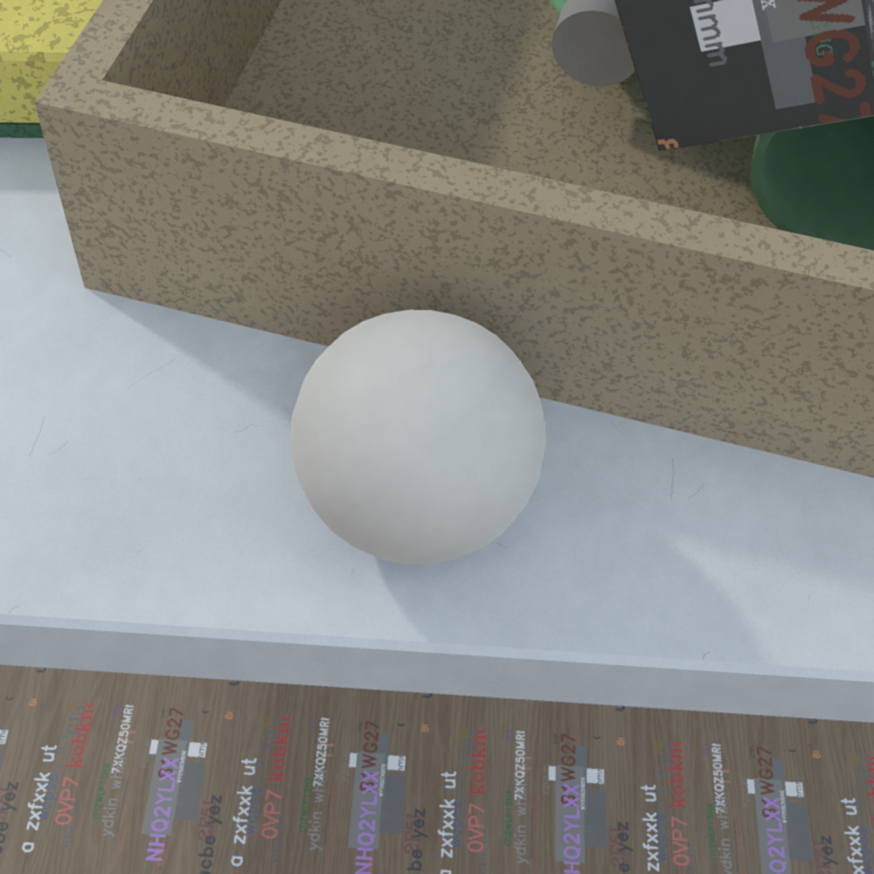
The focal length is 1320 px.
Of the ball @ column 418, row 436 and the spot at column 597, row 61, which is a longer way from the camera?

The spot at column 597, row 61.

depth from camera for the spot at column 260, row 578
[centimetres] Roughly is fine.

36 centimetres.

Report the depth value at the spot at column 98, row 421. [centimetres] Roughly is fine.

39 centimetres.

